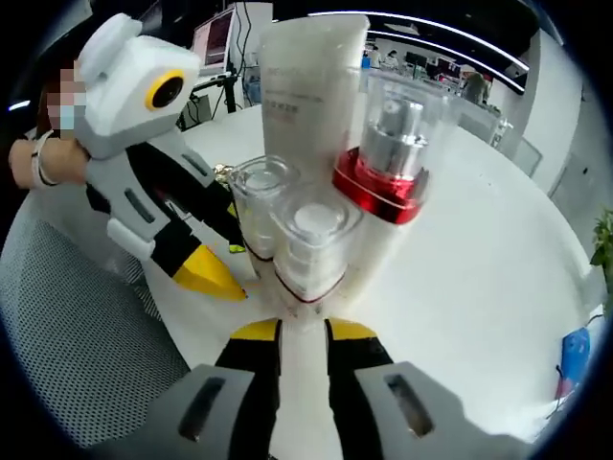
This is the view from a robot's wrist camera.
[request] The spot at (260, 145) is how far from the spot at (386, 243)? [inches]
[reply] A straight line from the spot at (386, 243) to the spot at (260, 145) would be 13.6 inches long.
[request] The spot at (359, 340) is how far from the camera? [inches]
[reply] The distance from the camera to the spot at (359, 340) comes out to 3.2 inches.
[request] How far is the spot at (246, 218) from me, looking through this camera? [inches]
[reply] The depth of the spot at (246, 218) is 3.4 inches.
